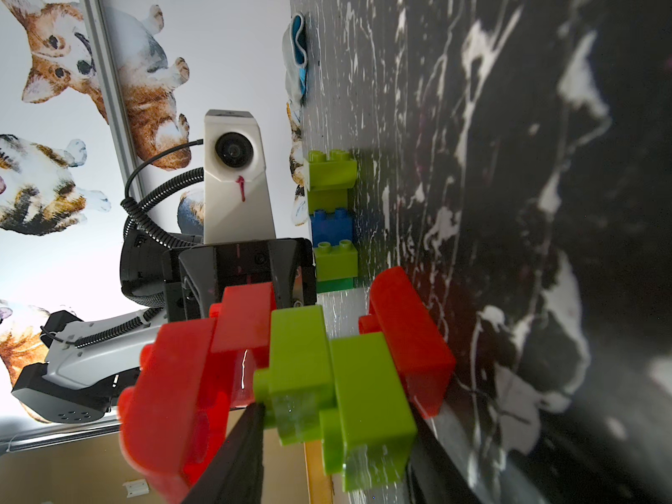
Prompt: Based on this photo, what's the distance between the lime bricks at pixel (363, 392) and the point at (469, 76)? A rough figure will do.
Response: approx 8 cm

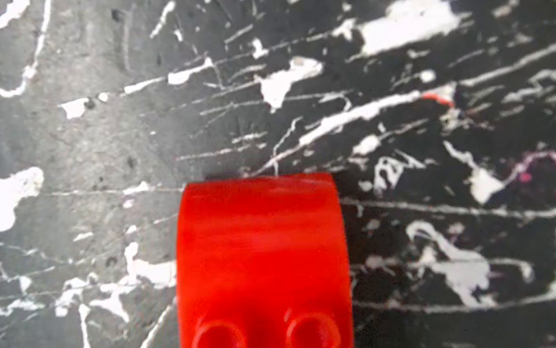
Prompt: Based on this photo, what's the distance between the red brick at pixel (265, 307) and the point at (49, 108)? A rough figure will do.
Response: approx 7 cm

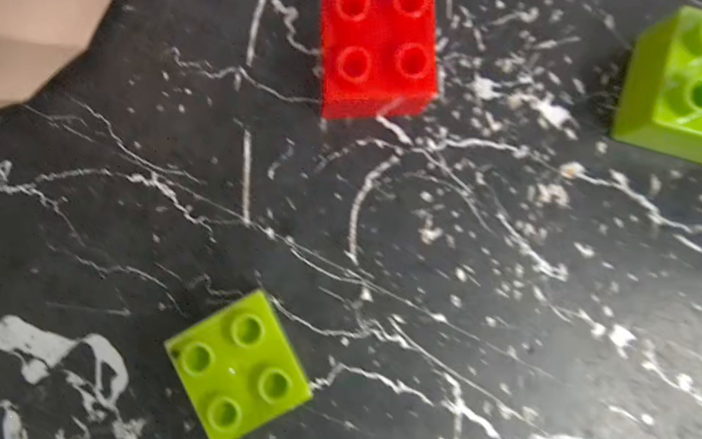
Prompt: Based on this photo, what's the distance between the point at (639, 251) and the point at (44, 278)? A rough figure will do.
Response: approx 19 cm

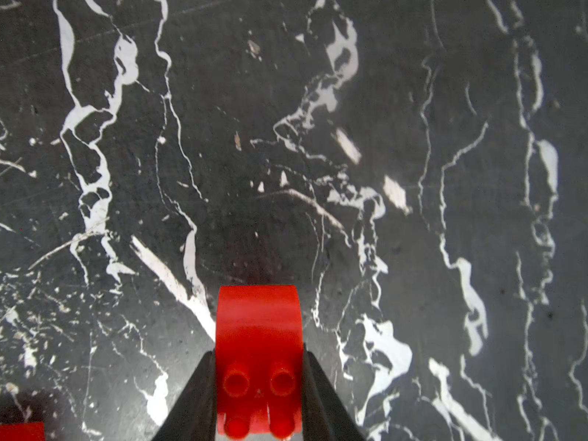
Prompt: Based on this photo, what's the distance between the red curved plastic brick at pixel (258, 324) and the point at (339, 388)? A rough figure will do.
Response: approx 8 cm

